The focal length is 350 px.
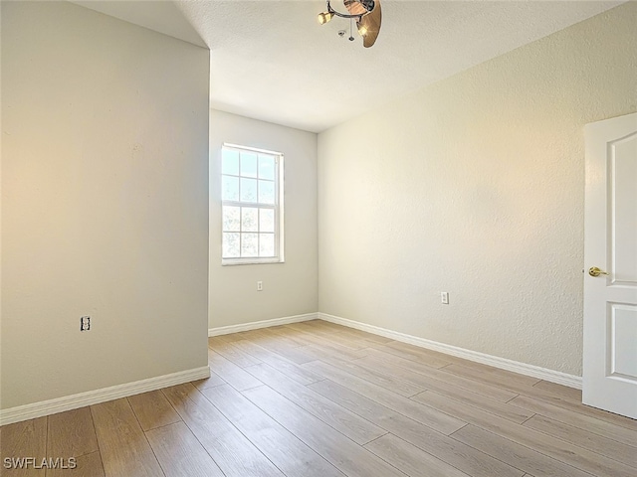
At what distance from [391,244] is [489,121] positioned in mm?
1562

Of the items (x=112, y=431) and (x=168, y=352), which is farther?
(x=168, y=352)

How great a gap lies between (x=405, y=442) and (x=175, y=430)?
1274mm

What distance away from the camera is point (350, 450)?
180 cm

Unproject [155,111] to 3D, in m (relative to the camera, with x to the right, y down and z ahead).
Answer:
(-1.22, -0.95, 2.64)

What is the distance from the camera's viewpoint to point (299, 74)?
3285mm

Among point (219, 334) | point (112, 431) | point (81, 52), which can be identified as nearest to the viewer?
point (112, 431)

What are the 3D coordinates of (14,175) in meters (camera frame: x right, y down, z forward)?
(-1.84, -0.38, 2.14)

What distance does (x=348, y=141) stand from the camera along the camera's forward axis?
4.55m

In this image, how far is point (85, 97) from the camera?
237 centimetres

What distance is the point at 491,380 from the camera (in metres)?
2.73

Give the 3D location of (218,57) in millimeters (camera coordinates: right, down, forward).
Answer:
(-849, -1542, 2992)

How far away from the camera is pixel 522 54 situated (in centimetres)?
285

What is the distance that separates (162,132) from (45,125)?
27.9 inches

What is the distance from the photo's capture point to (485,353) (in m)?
3.11

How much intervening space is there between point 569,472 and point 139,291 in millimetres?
2711

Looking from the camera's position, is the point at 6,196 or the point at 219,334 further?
the point at 219,334

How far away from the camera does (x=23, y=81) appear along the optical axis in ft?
7.13

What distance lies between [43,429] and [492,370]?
316cm

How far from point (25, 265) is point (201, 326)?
3.98ft

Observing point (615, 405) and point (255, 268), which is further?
point (255, 268)

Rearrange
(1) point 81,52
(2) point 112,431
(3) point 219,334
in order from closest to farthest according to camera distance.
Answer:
(2) point 112,431 < (1) point 81,52 < (3) point 219,334

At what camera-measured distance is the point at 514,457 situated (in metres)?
1.73
